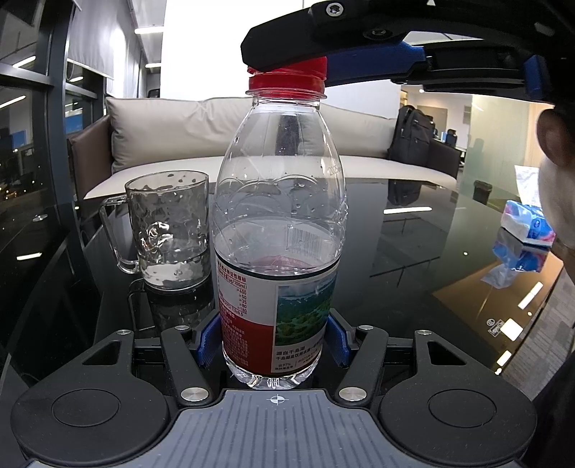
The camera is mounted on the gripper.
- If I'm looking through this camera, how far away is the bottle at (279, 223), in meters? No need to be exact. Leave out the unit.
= 0.09
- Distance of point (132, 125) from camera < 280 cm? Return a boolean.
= true
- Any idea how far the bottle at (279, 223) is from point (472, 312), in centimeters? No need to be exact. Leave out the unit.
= 26
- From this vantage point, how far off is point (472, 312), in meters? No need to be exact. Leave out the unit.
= 0.23
